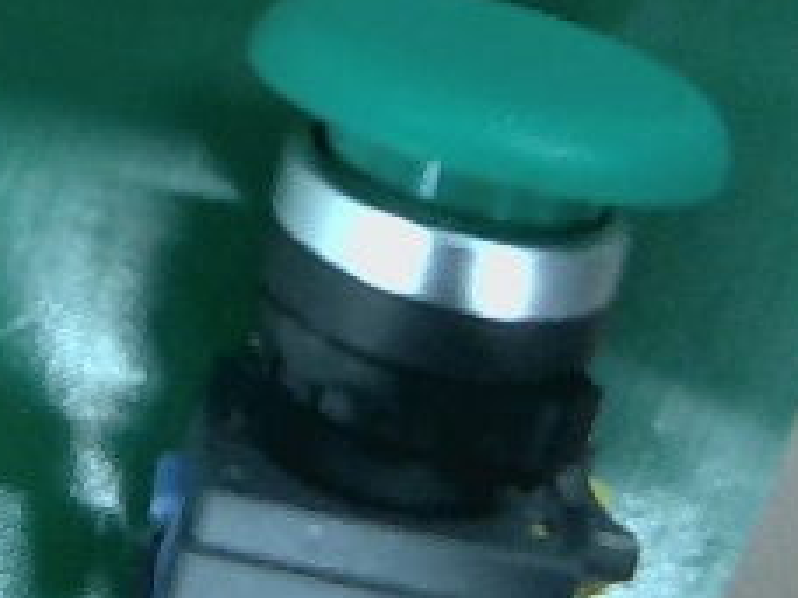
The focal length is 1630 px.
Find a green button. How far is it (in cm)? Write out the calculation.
Position in the image: (481, 106)
Opposite edges: (249, 49), (725, 168)
Apparent span = √((725 - 249)² + (168 - 49)²) = 491 px
Actual span ≈ 3.8 cm
Depth = focal length × actual span / apparent span = 1630 × 3.8 / 491 = 12.6 cm
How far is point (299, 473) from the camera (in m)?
0.131
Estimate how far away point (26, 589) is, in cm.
15.4
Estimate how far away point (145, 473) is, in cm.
15.2
